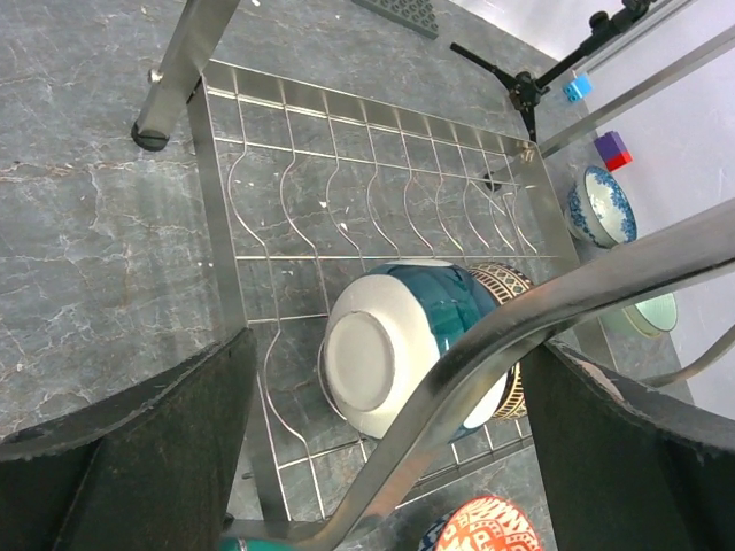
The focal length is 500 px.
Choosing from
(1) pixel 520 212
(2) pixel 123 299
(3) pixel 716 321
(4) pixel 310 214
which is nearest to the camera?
(2) pixel 123 299

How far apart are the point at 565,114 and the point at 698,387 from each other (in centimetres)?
47.7

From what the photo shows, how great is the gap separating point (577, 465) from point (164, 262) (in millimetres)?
289

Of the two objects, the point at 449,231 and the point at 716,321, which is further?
the point at 716,321

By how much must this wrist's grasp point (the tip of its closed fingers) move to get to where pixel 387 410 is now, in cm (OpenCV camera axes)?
(0.5, 5.1, 10.9)

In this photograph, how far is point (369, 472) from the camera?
14.9 cm

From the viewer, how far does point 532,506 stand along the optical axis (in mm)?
442

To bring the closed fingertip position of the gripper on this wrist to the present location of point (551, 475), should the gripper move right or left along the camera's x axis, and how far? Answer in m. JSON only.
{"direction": "right", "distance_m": 0.038}

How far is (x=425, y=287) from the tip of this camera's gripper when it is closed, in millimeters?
120

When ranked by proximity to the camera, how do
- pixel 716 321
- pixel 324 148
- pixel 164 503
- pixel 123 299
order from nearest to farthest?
1. pixel 164 503
2. pixel 123 299
3. pixel 324 148
4. pixel 716 321

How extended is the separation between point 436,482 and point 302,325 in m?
0.164

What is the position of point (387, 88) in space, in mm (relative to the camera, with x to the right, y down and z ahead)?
(22, -199, 529)

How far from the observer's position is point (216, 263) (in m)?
0.308

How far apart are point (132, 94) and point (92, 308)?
0.157 m

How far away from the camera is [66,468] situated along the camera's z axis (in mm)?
63

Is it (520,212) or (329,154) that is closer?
(329,154)

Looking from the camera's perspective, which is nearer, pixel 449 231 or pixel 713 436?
pixel 713 436

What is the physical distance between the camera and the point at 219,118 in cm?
38.9

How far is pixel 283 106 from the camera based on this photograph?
424 mm

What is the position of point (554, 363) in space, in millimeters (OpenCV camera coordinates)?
(44, 21, 114)

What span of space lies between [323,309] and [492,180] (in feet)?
1.003

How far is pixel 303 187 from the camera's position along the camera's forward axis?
1.361ft

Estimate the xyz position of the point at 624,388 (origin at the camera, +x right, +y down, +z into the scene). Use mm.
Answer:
(50, 22, 94)

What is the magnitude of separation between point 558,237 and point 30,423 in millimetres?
553

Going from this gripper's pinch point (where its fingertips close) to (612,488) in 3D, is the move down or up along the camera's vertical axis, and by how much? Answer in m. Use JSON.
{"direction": "down", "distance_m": 0.018}

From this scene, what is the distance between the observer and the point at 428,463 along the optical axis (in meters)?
0.142

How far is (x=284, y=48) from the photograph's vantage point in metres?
0.458
